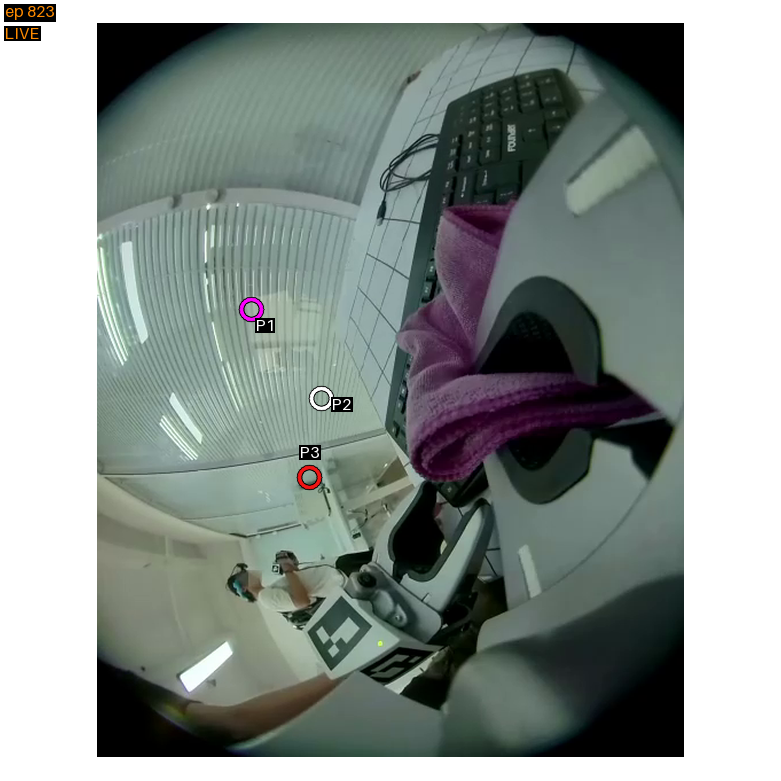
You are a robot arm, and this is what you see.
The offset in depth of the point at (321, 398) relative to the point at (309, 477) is -483 millimeters.
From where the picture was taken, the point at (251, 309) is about 370 millimeters away.
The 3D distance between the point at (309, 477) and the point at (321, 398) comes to 873 millimeters.
